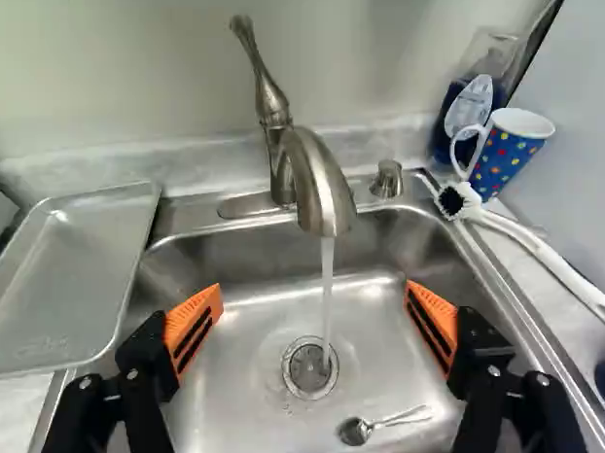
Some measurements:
### Distance from the spot at pixel [522, 148] to the spot at pixel [159, 408], in meters? Return JSON.
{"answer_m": 0.486}

### Relative to the camera, is the spot at pixel [522, 148] farther off than the spot at pixel [254, 288]? Return JSON.
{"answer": false}

### what is distance of the spot at pixel [373, 27] to the camera
Give it in meters. Return JSON.
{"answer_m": 0.353}

### Do you think the spot at pixel [159, 408] or the spot at pixel [88, 142] is closer to the camera? Return JSON.
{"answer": "spot at pixel [159, 408]"}

### I'd like the distance from the camera to the spot at pixel [84, 301]. Give it in meters. Return JSON.
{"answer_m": 0.340}

